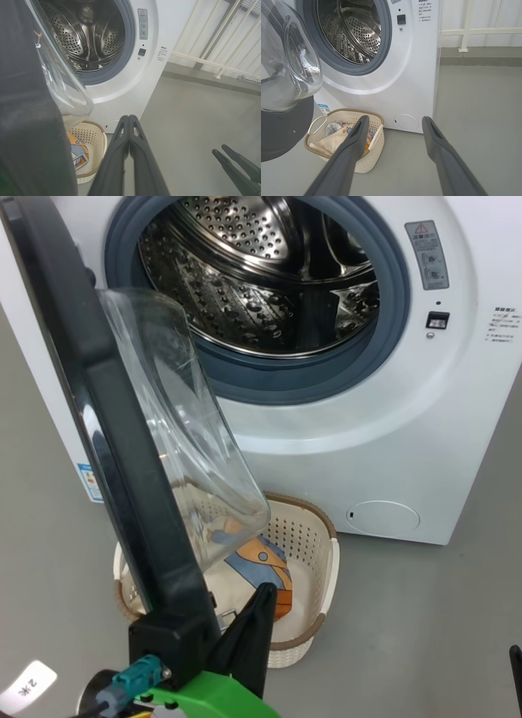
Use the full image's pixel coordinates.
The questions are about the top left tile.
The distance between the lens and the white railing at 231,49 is 138 centimetres.
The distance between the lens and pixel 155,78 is 47 centimetres.
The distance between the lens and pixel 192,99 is 118 centimetres.
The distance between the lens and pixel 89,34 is 65 centimetres.
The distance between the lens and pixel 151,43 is 40 centimetres.
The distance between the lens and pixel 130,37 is 38 centimetres.
